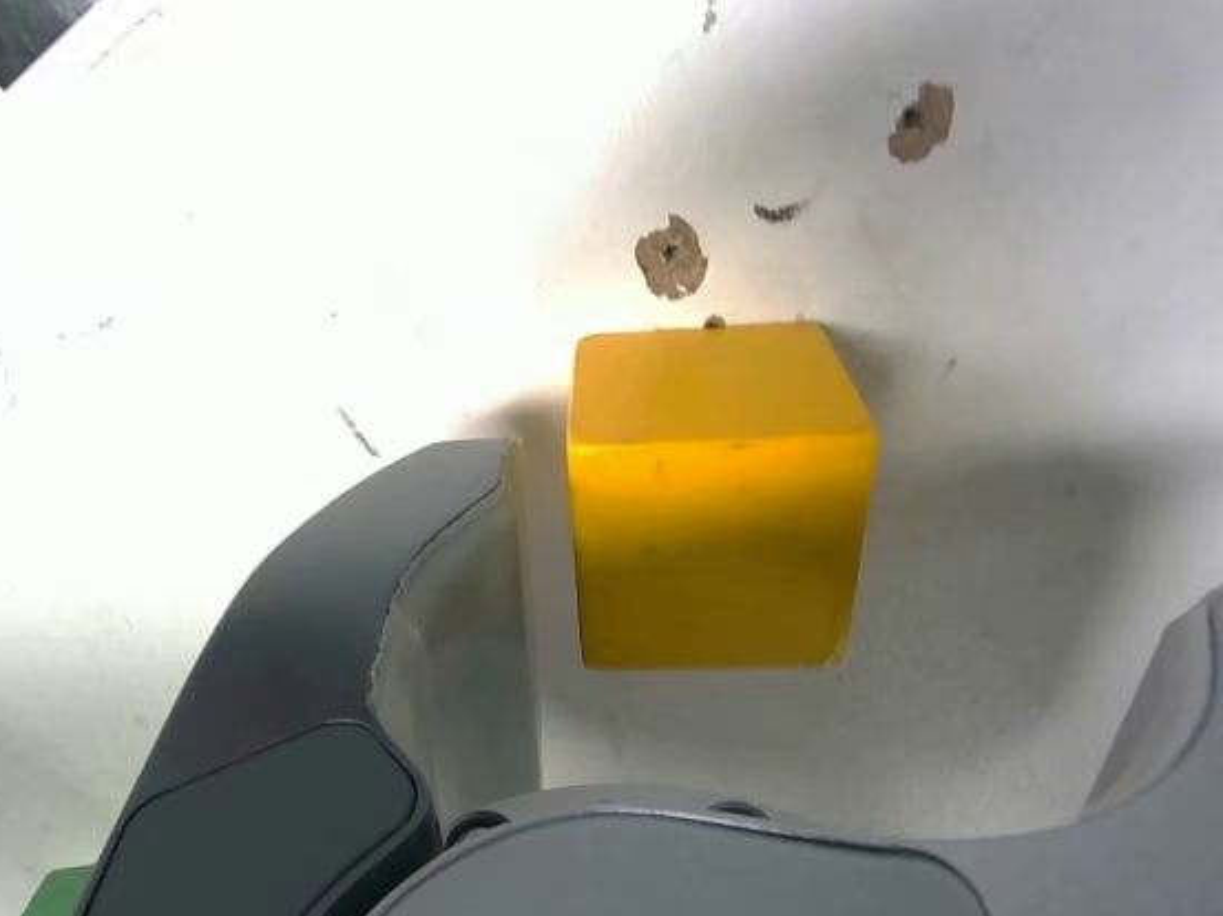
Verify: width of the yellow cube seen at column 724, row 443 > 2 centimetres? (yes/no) Yes.
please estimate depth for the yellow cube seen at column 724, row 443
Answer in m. The yellow cube seen at column 724, row 443 lies at roughly 0.110 metres from the camera.
